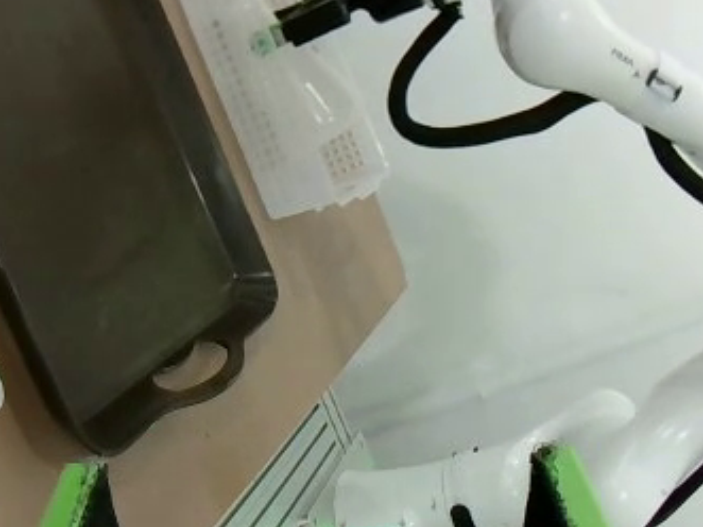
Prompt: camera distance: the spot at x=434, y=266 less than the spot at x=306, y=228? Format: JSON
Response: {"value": false}

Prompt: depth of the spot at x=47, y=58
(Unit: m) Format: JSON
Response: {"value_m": 0.473}

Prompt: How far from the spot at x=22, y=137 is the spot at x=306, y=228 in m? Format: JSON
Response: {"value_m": 0.408}

